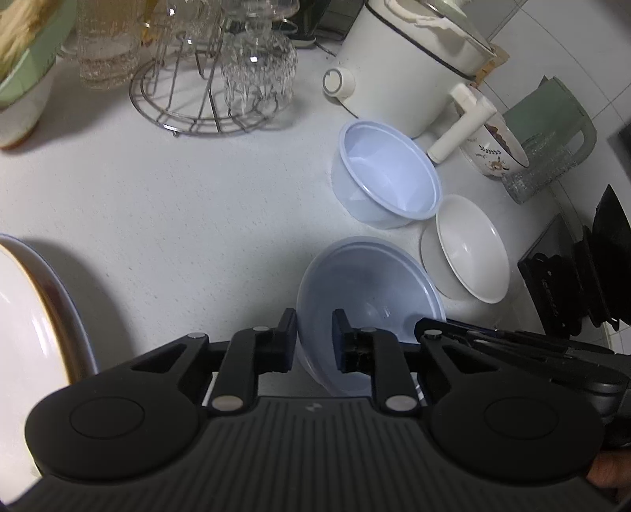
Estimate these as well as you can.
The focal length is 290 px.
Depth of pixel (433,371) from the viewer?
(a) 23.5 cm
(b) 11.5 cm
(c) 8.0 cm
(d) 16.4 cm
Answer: (c)
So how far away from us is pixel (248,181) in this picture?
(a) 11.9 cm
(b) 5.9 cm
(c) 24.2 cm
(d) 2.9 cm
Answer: (c)
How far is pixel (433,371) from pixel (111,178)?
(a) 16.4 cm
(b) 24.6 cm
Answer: (b)
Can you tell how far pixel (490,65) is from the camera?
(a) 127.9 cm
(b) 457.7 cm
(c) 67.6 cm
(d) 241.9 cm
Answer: (c)
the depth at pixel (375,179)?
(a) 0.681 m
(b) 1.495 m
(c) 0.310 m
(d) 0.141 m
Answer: (c)
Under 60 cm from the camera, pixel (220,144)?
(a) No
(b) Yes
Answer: (b)
